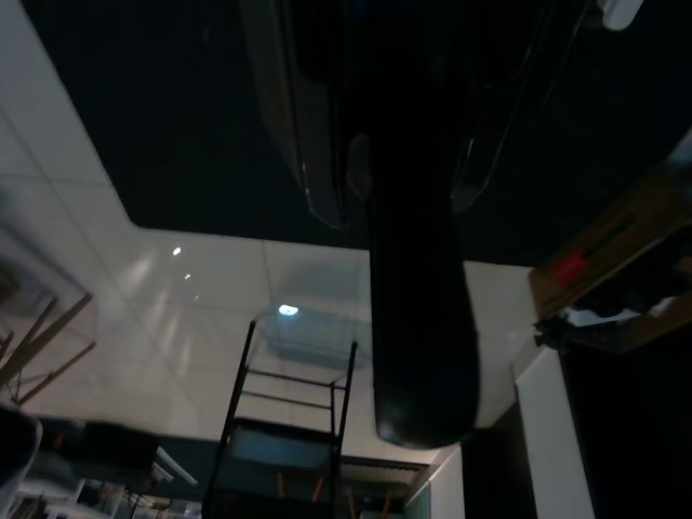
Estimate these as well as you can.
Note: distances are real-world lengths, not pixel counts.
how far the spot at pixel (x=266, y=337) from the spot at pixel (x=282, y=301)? Around 0.24 m.
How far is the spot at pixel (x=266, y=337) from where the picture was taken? Somewhere near 1.46 m.
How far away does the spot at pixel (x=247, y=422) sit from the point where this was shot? Estimated at 1.25 m.
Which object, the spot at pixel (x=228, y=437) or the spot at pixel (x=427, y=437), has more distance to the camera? The spot at pixel (x=228, y=437), I'd say.
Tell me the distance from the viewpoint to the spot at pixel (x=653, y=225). The depth is 0.81 m.
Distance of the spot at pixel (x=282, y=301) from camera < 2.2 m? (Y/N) Y
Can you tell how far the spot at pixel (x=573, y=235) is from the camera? The depth is 0.98 m.
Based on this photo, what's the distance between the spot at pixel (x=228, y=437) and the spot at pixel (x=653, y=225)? It comes to 1.18 m.
